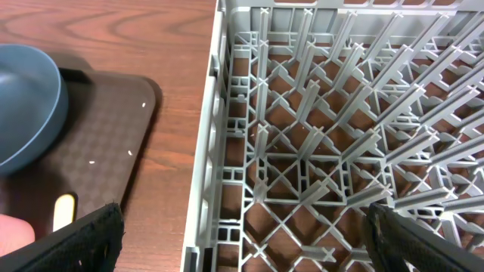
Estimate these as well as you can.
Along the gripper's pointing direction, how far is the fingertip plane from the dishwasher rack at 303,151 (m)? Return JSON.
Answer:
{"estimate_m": 0.173}
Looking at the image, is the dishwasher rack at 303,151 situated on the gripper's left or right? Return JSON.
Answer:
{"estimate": "right"}
